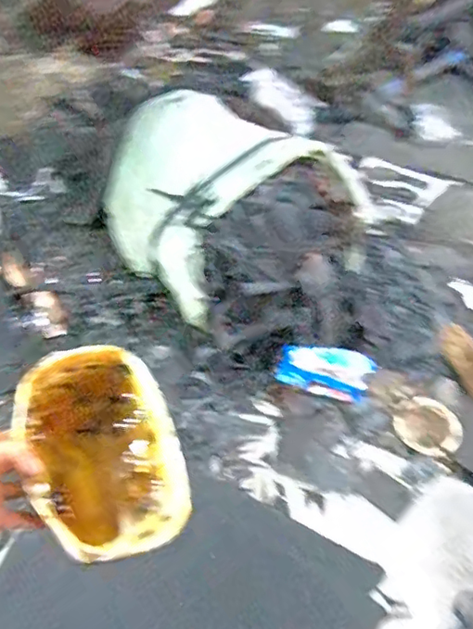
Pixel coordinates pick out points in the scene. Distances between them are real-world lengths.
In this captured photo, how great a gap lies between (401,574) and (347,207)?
861mm

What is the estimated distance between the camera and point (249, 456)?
1.357 meters

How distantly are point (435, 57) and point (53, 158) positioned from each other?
1.320 m

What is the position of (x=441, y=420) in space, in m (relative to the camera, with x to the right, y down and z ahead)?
(0.489, 0.253, 1.366)

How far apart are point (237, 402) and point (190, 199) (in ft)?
1.664

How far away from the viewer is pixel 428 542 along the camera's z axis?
1211 millimetres

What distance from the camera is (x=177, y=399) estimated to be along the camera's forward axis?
1.402m

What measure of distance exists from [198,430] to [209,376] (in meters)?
0.133

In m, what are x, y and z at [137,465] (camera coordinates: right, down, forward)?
(-0.101, 0.154, 0.577)

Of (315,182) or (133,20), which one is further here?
(133,20)

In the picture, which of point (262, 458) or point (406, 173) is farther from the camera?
point (406, 173)

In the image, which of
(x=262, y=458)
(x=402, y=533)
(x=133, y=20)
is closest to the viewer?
(x=402, y=533)

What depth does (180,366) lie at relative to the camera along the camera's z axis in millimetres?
1423

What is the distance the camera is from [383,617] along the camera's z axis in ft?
3.809

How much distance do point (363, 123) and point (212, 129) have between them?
639 millimetres

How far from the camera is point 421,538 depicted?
1219 millimetres

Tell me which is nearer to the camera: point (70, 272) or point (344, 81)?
point (70, 272)

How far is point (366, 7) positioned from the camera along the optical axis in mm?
2109

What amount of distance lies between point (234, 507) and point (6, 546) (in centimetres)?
51.4

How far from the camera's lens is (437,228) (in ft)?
5.674

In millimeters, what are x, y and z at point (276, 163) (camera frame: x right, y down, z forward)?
(97, -365, 1368)

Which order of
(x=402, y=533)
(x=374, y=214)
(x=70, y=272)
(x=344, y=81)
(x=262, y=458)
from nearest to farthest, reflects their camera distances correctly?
(x=402, y=533) → (x=262, y=458) → (x=70, y=272) → (x=374, y=214) → (x=344, y=81)

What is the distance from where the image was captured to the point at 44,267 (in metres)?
1.538
